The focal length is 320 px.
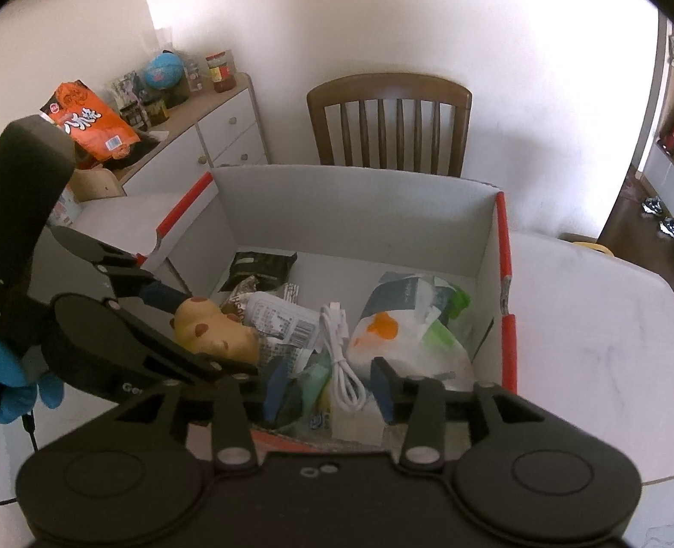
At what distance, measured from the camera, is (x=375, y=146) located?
0.918 metres

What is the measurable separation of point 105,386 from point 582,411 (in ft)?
1.082

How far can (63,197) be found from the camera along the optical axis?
480mm

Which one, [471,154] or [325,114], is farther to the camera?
[471,154]

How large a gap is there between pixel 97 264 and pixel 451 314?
0.804ft

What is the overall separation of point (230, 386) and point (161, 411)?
24 millimetres

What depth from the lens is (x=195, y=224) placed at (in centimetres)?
28.7

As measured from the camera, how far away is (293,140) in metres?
1.051

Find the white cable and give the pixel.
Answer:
(341, 365)

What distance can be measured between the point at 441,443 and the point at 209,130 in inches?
36.02

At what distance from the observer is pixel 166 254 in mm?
252

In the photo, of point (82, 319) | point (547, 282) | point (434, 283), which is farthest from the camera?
point (547, 282)

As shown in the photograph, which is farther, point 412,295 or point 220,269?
point 220,269

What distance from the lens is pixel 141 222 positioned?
1.476 ft

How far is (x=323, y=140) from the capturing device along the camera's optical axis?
34.20 inches

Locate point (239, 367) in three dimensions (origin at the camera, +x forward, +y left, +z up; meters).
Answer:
(0.174, 0.057, -0.054)

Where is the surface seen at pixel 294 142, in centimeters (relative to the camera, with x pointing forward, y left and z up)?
(105.3, 14.7, 46.6)

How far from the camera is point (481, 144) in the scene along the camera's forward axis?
2.817 feet
